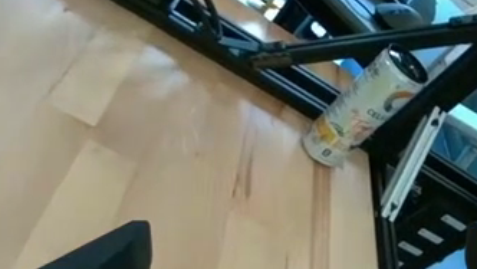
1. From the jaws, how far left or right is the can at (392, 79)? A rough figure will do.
Right 12 centimeters
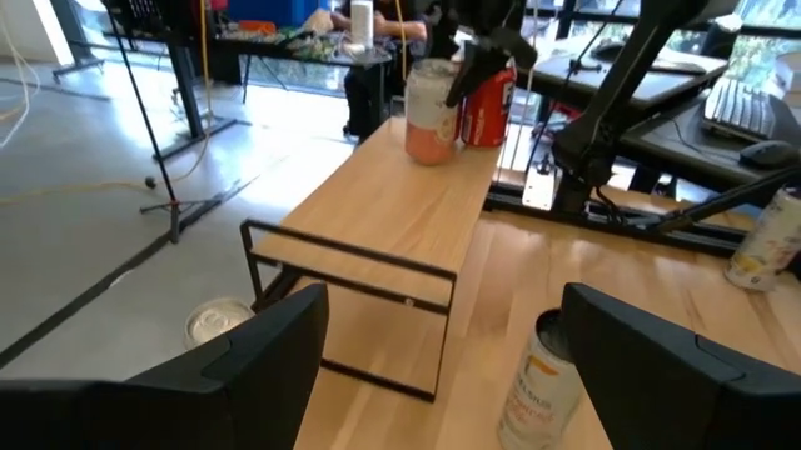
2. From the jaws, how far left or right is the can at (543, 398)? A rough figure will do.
Right 10 centimeters
